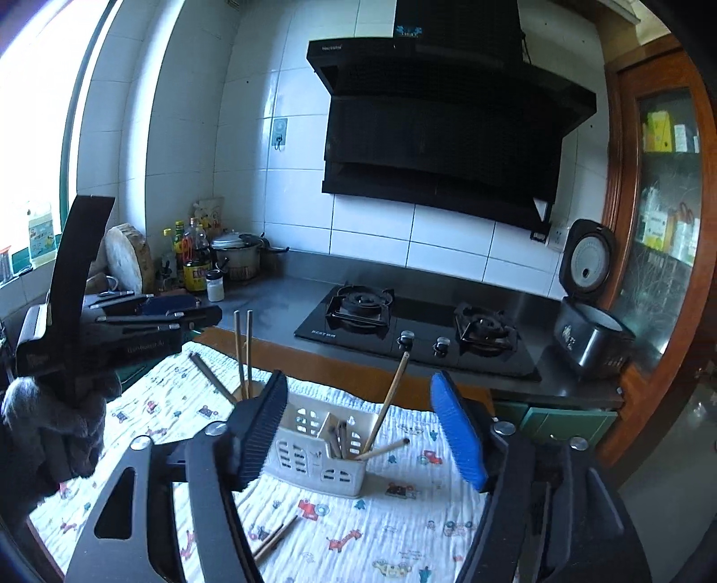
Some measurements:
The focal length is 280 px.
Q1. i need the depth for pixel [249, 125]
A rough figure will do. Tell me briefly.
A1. Roughly 102 cm.

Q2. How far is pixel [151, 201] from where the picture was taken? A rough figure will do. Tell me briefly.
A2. Looks like 83 cm.

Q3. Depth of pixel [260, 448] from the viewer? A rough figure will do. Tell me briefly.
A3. Roughly 9 cm.

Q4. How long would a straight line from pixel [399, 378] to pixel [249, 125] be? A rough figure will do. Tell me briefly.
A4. Straight line: 129 cm.

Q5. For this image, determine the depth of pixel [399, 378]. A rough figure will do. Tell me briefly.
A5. 29 cm from the camera.

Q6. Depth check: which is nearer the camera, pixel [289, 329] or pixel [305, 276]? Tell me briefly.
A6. Pixel [289, 329] is in front.

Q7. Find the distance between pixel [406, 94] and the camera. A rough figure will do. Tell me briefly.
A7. That's 75 cm.

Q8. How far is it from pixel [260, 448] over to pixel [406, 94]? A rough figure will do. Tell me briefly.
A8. roughly 106 cm

